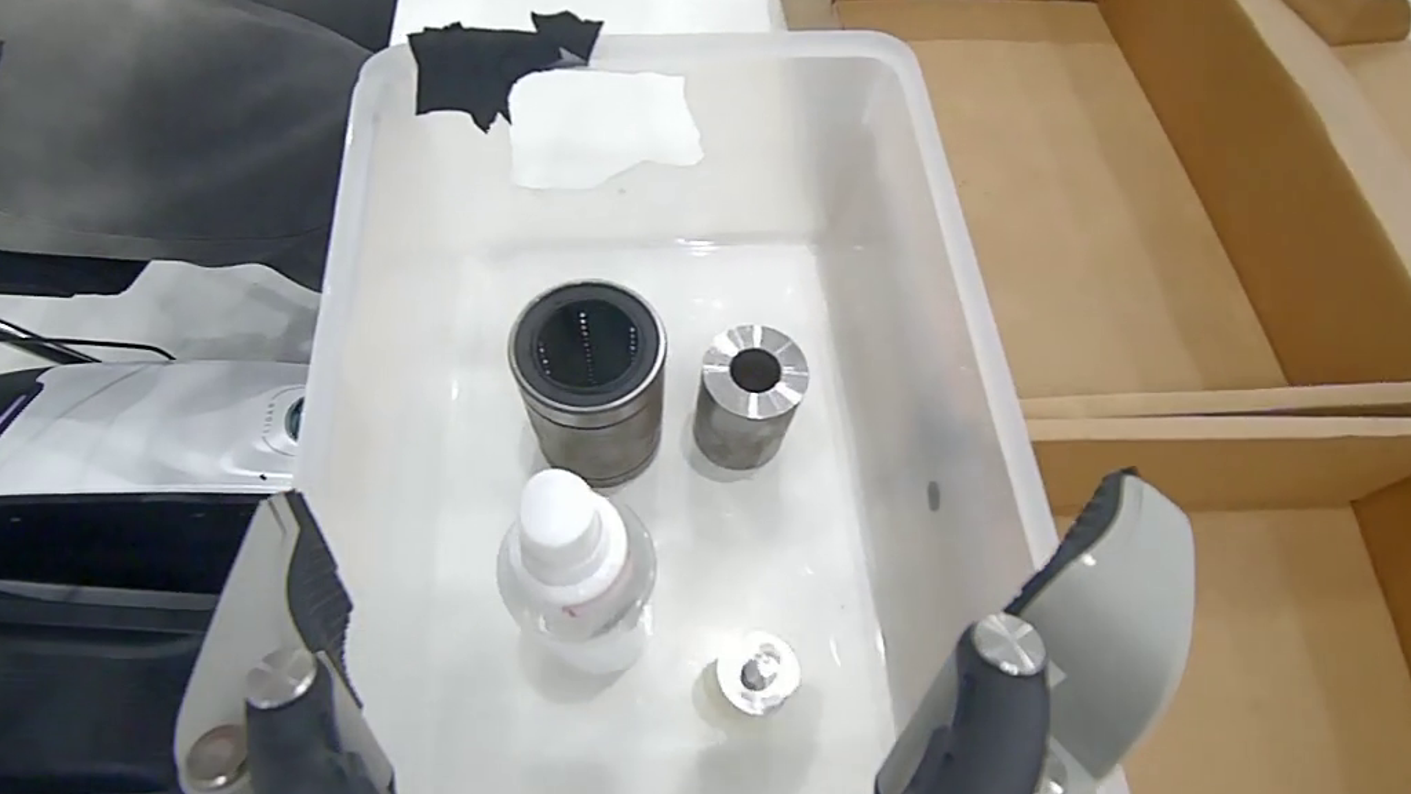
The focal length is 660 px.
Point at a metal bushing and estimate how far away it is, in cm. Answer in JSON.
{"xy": [590, 348], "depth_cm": 24.8}
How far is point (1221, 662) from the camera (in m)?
0.245
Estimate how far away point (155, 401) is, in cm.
53.0
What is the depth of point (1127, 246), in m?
0.322
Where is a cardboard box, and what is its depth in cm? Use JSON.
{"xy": [1355, 787], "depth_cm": 22.8}
